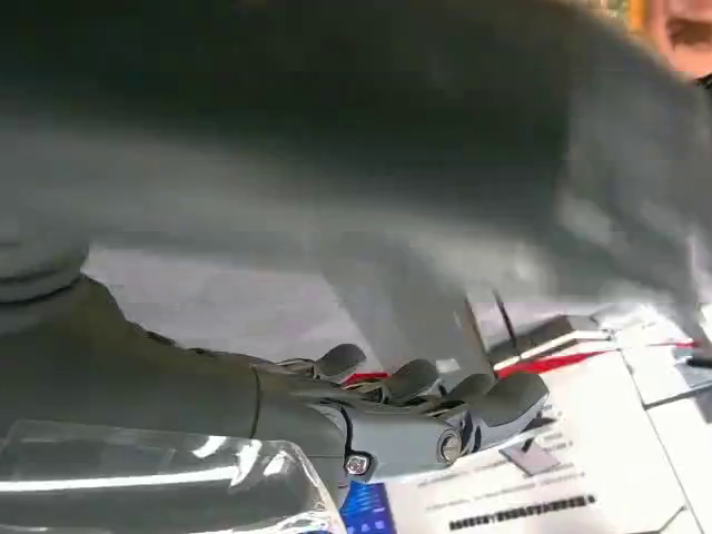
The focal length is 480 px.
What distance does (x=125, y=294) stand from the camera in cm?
222.7

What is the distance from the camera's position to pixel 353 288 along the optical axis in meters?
1.122

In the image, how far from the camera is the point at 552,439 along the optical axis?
187.80 inches

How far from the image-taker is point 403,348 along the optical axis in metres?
0.988

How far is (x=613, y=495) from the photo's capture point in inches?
180.95

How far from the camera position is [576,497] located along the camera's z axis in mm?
4896

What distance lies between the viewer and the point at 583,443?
15.529ft
